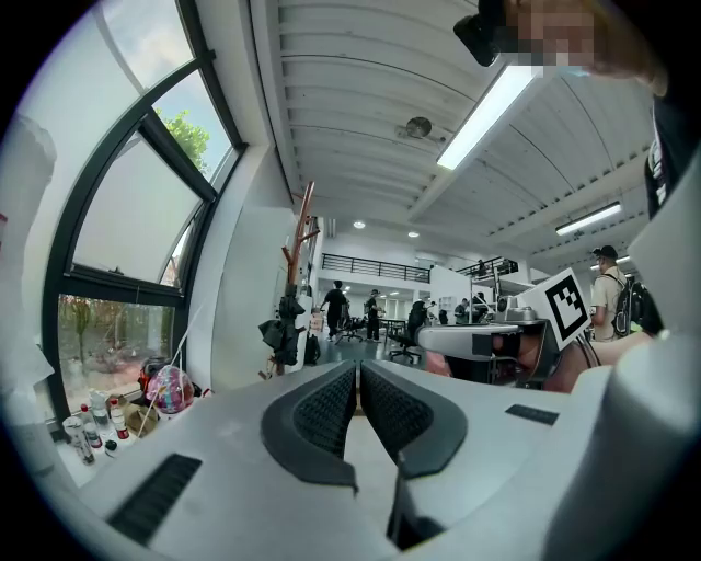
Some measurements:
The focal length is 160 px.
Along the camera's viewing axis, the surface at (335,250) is 159 inches out.
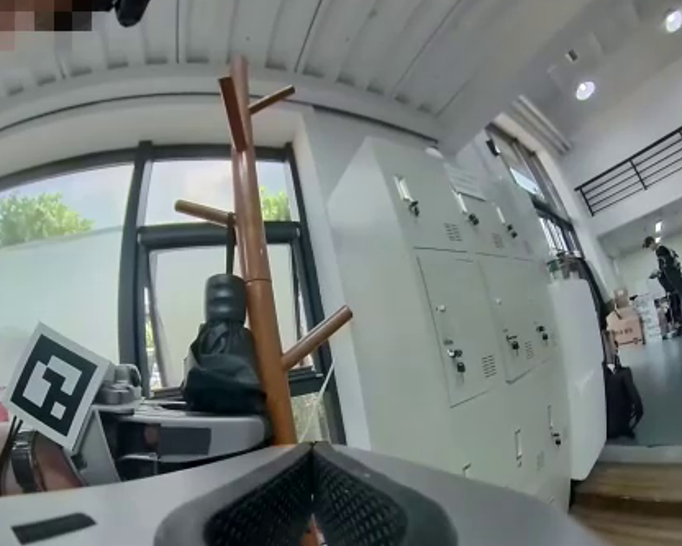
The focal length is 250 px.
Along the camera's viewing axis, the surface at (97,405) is 4 inches out.
